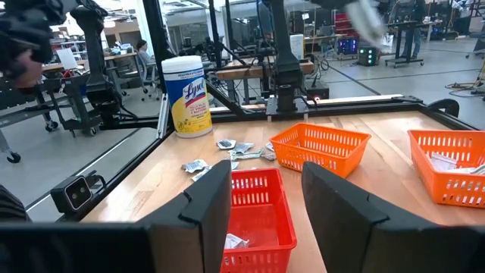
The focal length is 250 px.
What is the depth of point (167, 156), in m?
0.637
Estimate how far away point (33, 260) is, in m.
0.036
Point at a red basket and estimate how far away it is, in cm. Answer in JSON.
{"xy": [260, 222], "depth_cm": 36.8}
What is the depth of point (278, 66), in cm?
70.5
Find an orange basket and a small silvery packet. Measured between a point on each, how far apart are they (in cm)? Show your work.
Orange basket: at (323, 145), depth ≈ 55.7 cm
Small silvery packet: at (198, 165), depth ≈ 56.2 cm
Gap across the image ≈ 29.0 cm
Depth gap = 56.2 − 55.7 = 0.5 cm
Distance = √(gap across the image² + depth gap²) = √(29.0² + 0.5²) = 29.0 cm
